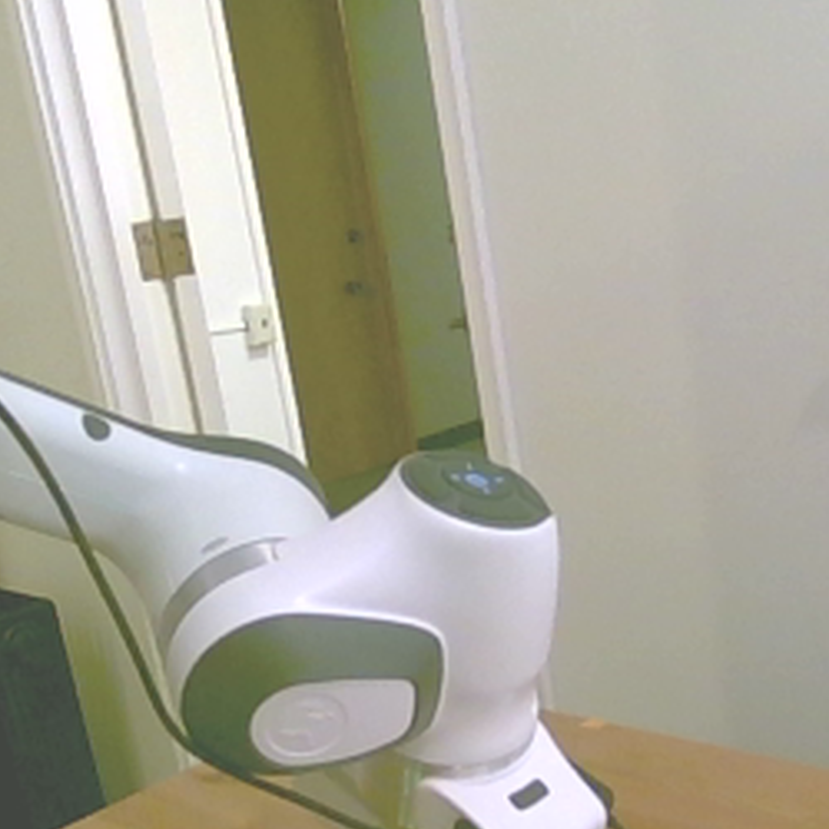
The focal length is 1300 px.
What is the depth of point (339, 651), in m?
0.53
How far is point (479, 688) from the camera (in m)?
0.58
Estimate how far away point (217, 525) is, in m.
0.57
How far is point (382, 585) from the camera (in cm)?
54.1
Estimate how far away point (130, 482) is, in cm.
58.4
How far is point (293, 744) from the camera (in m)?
0.54
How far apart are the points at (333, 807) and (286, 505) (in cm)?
20.3
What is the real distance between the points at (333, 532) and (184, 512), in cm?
8.3
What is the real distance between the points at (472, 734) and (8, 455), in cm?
23.4
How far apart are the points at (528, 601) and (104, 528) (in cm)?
19.8
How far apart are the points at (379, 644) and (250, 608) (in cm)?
5.4
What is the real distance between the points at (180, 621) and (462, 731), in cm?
13.6
